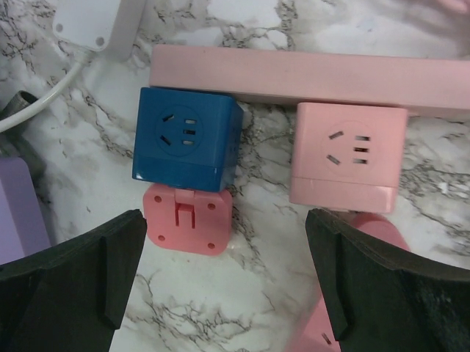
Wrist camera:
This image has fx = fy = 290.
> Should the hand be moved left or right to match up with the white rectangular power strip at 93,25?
It's left for the white rectangular power strip at 93,25.
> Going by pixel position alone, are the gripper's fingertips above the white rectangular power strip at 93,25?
No.
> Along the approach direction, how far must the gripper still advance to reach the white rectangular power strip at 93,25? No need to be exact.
The white rectangular power strip at 93,25: 14 centimetres.
